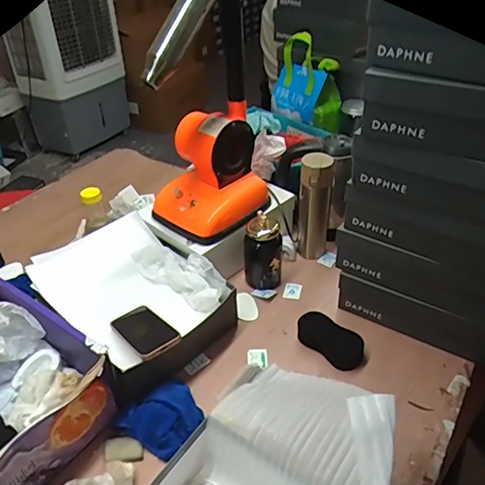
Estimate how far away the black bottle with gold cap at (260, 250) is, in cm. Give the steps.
Edges: (260, 210), (260, 290)
Actual size parallel to the image plane ≈ 16.3 cm
Apparent size = 290 − 210 = 80 px
Focal length ≈ 470 px
Depth = focal length × actual size ÷ apparent size = 470 × 16.3 ÷ 80 = 95.8 cm
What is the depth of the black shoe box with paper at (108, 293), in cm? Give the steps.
Edges: (93, 231), (186, 364)
Actual size parallel to the image plane ≈ 30.9 cm
Apparent size = √((186 − 93)² + (364 − 231)²) = 162 px
Depth = focal length × actual size ÷ apparent size = 470 × 30.9 ÷ 162 = 89.6 cm
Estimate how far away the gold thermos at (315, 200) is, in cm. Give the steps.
Edges: (318, 152), (311, 259)
Actual size parallel to the image plane ≈ 23.6 cm
Apparent size = √((318 − 311)² + (259 − 152)²) = 107 px
Depth = focal length × actual size ÷ apparent size = 470 × 23.6 ÷ 107 = 103.7 cm
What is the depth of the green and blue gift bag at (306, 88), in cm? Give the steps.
Edges: (306, 31), (306, 124)
Actual size parallel to the image plane ≈ 25.7 cm
Apparent size = 124 − 31 = 93 px
Depth = focal length × actual size ÷ apparent size = 470 × 25.7 ÷ 93 = 129.9 cm
